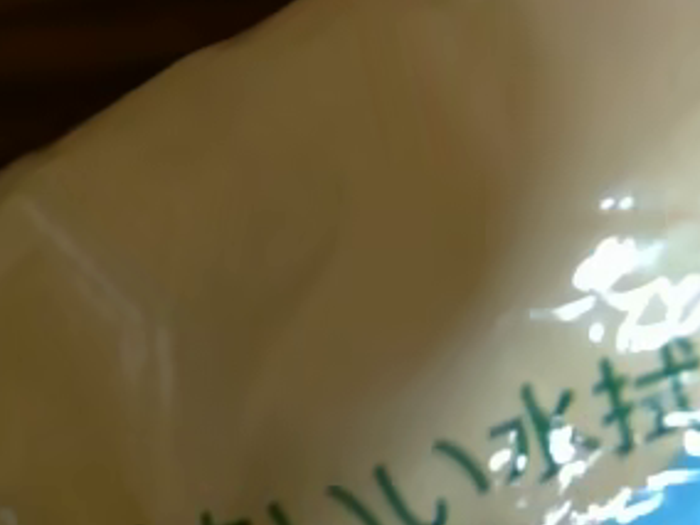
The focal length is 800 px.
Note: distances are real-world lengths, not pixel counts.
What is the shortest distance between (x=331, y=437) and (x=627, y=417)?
1.12 inches

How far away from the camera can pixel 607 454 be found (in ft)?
0.246

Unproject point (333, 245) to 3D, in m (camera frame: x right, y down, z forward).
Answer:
(-0.001, -0.001, 0.071)

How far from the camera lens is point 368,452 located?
69mm

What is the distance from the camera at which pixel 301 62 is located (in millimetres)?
72

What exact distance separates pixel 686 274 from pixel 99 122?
0.055 meters

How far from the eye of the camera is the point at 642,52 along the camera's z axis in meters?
0.071

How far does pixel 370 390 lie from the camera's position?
0.227ft

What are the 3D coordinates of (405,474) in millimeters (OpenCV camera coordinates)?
(5, 19, 70)

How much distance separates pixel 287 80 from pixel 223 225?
1.4cm

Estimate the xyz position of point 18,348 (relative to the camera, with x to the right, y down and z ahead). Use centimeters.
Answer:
(-2.9, 0.8, 7.0)

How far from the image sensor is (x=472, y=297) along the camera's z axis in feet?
0.228

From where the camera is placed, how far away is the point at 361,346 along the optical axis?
69 mm

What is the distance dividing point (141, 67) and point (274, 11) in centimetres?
1.3

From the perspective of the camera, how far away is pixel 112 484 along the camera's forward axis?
70 mm

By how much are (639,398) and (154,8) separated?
5.6 centimetres

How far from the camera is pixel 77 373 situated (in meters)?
0.070

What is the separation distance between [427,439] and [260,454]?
1.5cm
